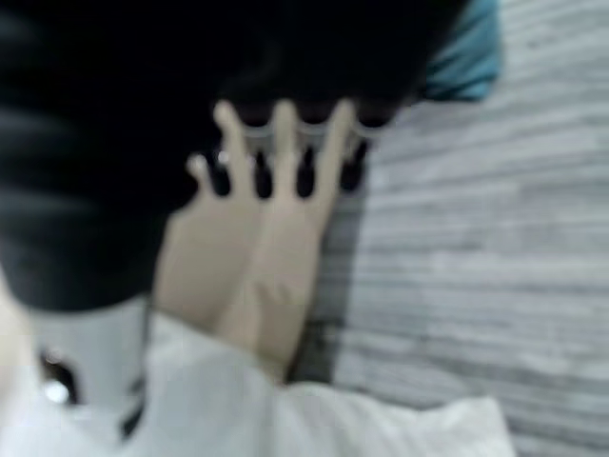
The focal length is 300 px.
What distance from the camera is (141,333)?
0.426 feet

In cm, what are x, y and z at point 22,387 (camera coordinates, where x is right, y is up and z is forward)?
(-15.8, -8.5, 17.6)

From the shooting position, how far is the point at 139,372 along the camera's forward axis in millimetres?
144

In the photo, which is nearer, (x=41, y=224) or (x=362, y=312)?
(x=41, y=224)

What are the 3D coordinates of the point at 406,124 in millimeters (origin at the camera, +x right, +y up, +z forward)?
(249, 254, 644)

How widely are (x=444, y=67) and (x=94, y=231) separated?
0.67 m

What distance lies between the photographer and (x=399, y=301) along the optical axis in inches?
18.78

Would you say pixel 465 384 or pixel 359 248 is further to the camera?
pixel 359 248

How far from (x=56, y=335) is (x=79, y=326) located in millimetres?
11

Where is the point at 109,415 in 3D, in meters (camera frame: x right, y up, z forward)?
(-0.087, -0.084, 0.146)

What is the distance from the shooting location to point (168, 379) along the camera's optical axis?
18.9 centimetres

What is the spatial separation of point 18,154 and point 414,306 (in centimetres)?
48.1

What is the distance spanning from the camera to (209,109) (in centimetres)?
6.9

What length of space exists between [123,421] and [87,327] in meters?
0.07

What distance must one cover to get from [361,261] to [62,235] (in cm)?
49.7

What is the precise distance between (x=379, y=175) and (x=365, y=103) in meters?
0.57

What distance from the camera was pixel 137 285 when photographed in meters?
0.11

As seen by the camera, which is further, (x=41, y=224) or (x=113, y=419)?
(x=113, y=419)

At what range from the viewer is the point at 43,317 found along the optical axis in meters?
0.11

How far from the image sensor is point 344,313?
516 millimetres

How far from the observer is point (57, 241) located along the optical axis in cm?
8.9

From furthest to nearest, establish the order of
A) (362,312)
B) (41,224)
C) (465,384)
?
(362,312) > (465,384) > (41,224)

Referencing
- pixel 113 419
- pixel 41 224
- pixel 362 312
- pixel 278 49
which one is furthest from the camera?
pixel 362 312
